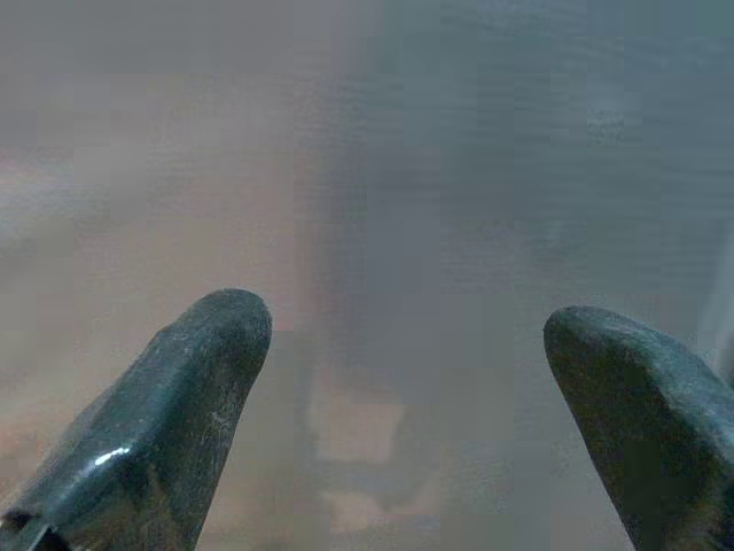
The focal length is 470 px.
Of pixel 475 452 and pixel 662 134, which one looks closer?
pixel 662 134

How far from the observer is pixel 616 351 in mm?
77

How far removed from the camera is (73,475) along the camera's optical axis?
5.3 centimetres

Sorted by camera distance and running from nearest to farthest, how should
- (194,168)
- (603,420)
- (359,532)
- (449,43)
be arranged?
(603,420), (449,43), (194,168), (359,532)

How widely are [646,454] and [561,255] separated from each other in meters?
0.072

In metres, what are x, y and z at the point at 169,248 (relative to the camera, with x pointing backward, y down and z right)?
(-0.161, -0.009, -0.070)

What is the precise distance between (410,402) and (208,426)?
4.21 inches

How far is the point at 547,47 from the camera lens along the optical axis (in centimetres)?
11.0

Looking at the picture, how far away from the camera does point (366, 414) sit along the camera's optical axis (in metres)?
0.178

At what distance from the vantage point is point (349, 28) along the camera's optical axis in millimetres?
116

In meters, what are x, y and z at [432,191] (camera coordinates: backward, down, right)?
(-0.132, -0.023, 0.017)

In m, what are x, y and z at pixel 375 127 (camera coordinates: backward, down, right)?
(-0.126, -0.039, 0.001)

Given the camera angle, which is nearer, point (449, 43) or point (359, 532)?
point (449, 43)

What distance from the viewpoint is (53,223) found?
0.170 metres

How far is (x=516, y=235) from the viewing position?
13.2 centimetres

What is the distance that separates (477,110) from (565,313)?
0.058 metres

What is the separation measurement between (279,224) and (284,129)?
30 millimetres

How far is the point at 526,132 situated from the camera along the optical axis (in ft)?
0.393

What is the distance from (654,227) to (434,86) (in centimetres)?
7.0

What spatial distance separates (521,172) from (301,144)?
0.199 ft

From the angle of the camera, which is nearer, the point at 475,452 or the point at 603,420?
the point at 603,420

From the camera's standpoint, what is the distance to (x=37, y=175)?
162mm

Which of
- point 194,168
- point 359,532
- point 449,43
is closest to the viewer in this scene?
point 449,43
